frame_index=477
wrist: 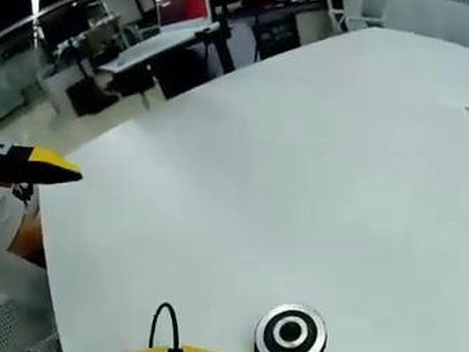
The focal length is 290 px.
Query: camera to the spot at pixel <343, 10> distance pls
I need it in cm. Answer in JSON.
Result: {"answer_cm": 199.5}
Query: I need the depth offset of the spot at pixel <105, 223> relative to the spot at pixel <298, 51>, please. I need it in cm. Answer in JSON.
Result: {"answer_cm": -42.2}
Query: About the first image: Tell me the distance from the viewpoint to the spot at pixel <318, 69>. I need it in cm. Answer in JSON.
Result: {"answer_cm": 56.8}
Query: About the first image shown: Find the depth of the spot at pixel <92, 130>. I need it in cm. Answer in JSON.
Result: {"answer_cm": 277.4}
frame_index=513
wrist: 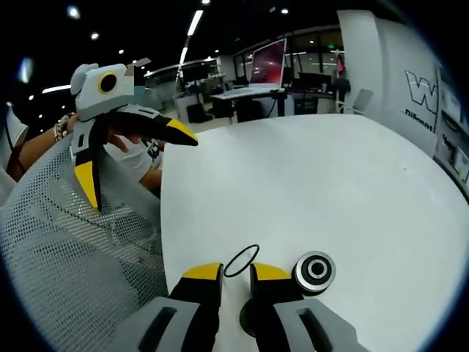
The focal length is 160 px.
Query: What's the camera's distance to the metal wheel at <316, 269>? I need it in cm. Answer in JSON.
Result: {"answer_cm": 11.4}
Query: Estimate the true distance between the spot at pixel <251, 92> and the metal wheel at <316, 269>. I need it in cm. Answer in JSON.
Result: {"answer_cm": 59.2}
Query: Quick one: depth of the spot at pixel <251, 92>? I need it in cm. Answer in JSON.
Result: {"answer_cm": 51.5}
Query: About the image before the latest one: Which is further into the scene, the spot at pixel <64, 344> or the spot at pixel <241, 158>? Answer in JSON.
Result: {"answer": "spot at pixel <241, 158>"}
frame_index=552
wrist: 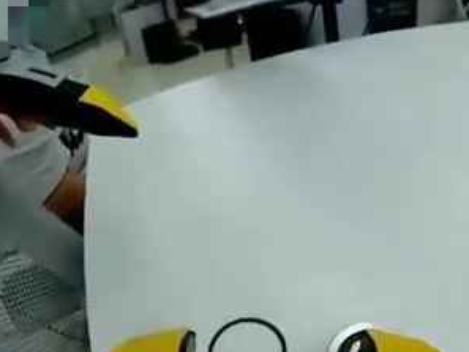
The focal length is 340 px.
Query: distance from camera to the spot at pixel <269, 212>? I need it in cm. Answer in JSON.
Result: {"answer_cm": 25.7}
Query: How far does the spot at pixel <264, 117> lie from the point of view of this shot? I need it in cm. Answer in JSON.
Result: {"answer_cm": 39.0}
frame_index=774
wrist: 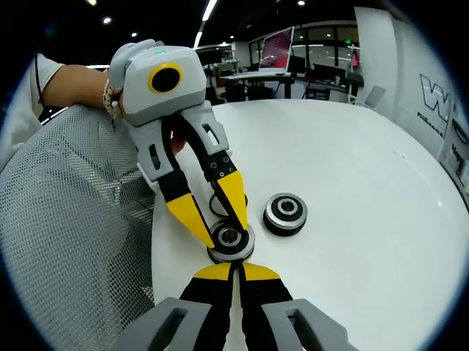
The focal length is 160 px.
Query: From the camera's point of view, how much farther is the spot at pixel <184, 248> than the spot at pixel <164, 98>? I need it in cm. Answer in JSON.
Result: {"answer_cm": 4.4}
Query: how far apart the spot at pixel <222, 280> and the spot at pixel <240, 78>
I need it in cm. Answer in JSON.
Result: {"answer_cm": 63.1}
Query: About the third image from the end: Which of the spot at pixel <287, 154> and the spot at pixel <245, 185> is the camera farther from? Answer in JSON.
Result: {"answer": "spot at pixel <287, 154>"}
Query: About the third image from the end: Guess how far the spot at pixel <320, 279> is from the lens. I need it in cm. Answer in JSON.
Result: {"answer_cm": 10.6}
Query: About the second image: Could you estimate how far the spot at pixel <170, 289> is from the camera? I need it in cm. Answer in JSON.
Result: {"answer_cm": 12.8}
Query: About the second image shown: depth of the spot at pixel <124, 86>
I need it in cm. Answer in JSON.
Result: {"answer_cm": 12.7}
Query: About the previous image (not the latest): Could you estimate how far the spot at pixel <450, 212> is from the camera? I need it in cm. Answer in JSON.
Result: {"answer_cm": 21.1}
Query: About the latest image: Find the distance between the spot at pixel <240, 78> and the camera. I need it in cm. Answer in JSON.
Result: {"answer_cm": 49.5}
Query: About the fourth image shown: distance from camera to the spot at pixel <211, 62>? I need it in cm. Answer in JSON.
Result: {"answer_cm": 252.2}
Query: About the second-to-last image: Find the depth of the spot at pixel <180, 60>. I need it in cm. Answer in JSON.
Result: {"answer_cm": 358.0}
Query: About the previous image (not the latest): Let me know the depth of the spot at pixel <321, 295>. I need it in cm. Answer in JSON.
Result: {"answer_cm": 18.7}
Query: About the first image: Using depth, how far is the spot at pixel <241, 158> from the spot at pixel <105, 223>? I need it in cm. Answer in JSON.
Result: {"answer_cm": 17.1}
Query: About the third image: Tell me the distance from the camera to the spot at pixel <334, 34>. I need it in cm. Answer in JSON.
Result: {"answer_cm": 72.5}
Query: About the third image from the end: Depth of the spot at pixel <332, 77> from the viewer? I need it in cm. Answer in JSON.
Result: {"answer_cm": 154.6}
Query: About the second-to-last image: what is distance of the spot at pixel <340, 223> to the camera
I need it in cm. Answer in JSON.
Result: {"answer_cm": 23.1}
